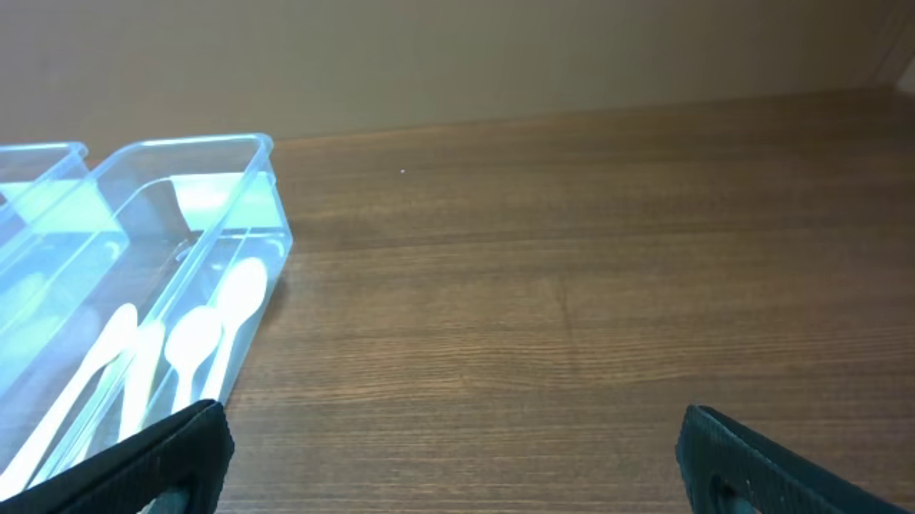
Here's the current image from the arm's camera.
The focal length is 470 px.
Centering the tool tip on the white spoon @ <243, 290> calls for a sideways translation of 16.3 centimeters to the left.
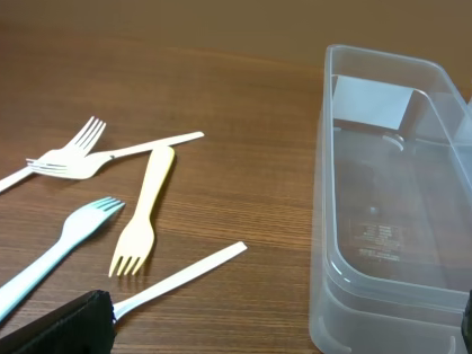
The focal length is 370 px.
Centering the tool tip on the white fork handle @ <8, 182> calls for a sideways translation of 24.2 centimeters to the left.
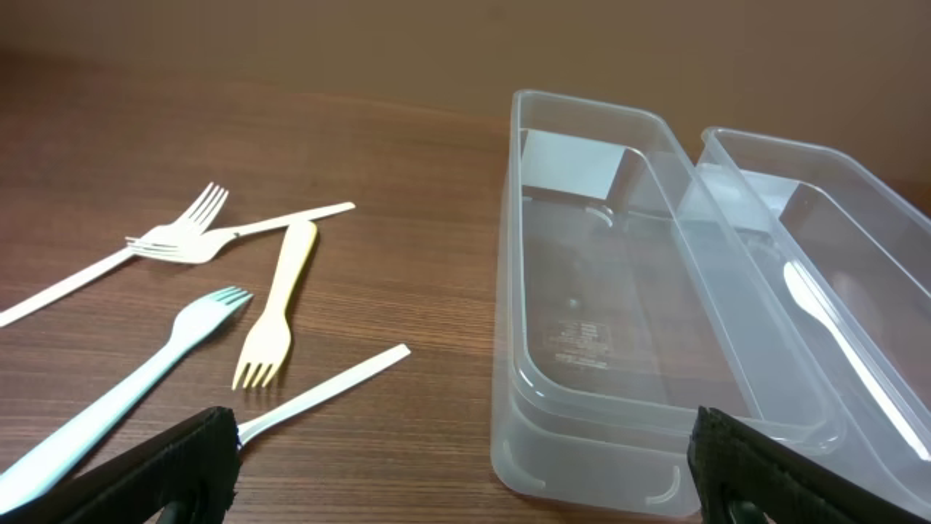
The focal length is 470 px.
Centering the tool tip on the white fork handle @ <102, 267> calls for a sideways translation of 24.2 centimeters to the left.
